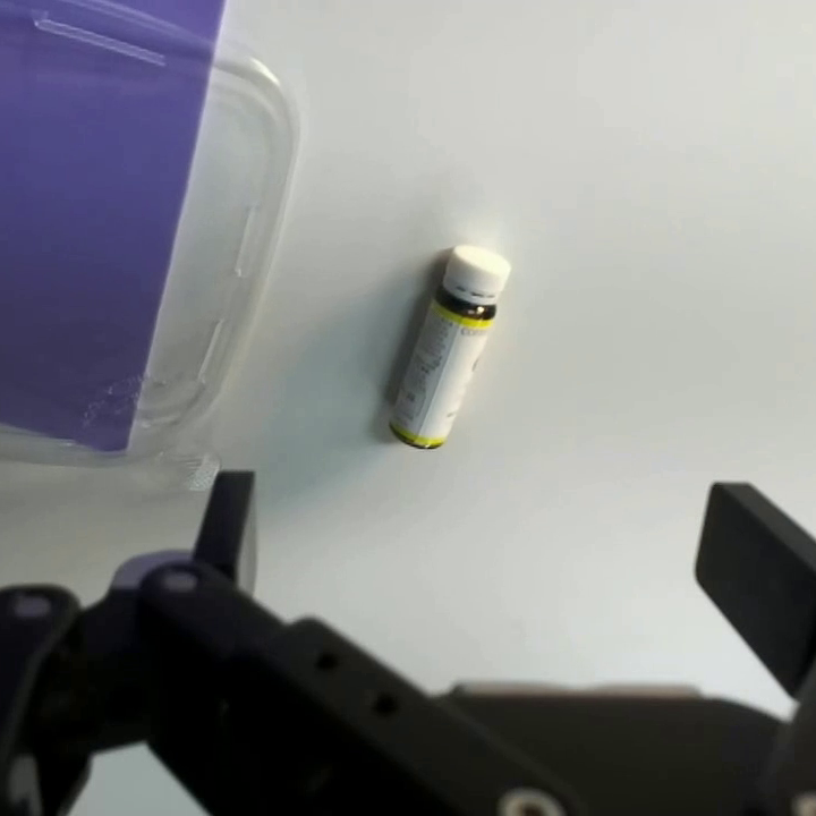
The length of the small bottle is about 83 mm.
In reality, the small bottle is 25 mm wide.
